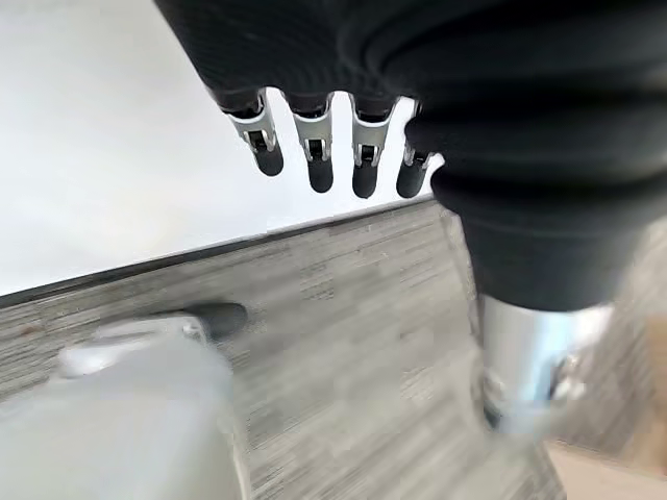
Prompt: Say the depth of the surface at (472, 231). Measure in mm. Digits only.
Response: 65

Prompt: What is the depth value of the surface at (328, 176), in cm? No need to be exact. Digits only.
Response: 18

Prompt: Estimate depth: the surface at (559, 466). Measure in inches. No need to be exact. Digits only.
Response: 35

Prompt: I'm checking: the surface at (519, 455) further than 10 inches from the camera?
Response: yes

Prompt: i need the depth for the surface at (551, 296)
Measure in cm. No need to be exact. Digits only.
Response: 6

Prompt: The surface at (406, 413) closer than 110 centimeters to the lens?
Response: yes

